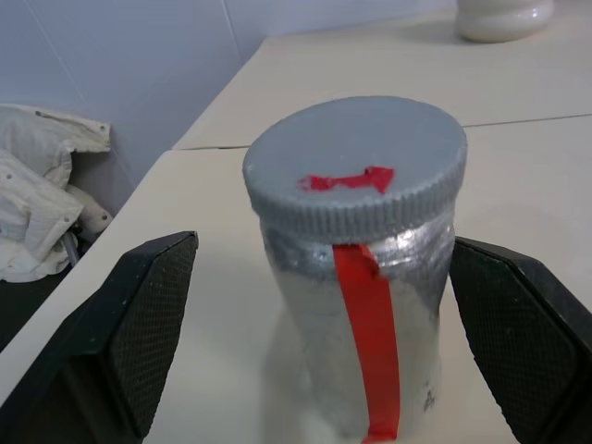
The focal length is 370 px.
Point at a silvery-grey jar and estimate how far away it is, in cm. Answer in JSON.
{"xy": [356, 324], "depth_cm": 7.6}
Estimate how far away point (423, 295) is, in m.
0.080
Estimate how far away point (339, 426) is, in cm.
12.5
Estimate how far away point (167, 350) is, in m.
0.078
